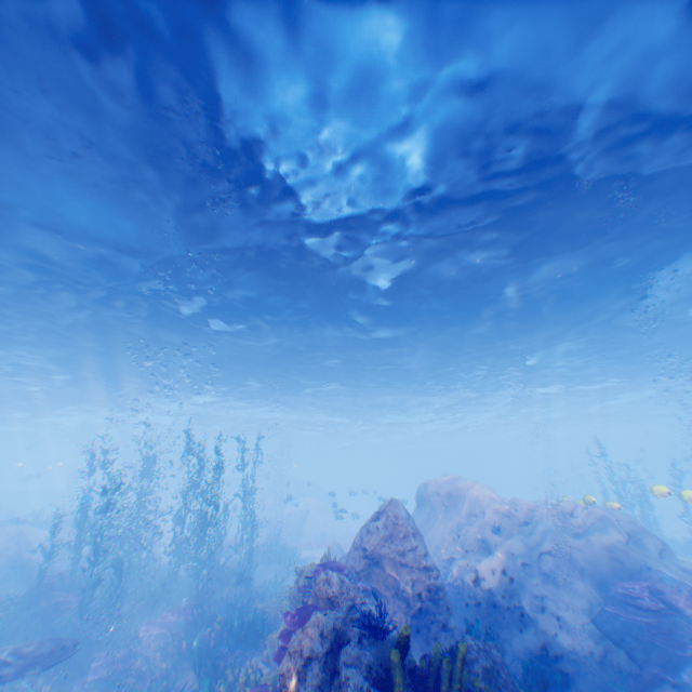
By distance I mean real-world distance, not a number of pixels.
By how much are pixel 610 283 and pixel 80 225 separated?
1956 cm

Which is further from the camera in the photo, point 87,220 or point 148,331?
point 148,331

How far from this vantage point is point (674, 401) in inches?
1558

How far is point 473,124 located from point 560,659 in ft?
49.1

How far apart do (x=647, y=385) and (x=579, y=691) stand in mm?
30839

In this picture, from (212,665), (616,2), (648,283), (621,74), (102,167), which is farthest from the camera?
(648,283)

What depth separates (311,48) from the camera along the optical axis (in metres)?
6.34

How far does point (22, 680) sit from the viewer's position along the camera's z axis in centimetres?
1037

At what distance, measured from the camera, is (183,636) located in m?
11.1

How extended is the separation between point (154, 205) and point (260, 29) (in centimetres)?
561

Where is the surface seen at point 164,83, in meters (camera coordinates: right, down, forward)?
(-3.57, -5.17, 6.82)

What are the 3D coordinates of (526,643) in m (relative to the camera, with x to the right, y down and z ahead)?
(5.63, 9.32, 10.82)

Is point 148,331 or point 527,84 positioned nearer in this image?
point 527,84

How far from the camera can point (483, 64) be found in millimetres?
6680

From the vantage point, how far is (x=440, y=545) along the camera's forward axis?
54.1ft

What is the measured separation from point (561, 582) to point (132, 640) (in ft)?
48.2

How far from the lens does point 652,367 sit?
2627 centimetres

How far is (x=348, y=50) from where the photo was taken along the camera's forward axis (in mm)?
6391

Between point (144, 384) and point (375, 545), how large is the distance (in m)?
23.1

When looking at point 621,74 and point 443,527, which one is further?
point 443,527

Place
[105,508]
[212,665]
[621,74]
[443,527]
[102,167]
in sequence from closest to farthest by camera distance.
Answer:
[621,74], [102,167], [212,665], [105,508], [443,527]

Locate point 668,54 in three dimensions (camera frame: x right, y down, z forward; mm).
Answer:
(6180, -5579, 6625)

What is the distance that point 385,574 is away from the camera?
1003cm
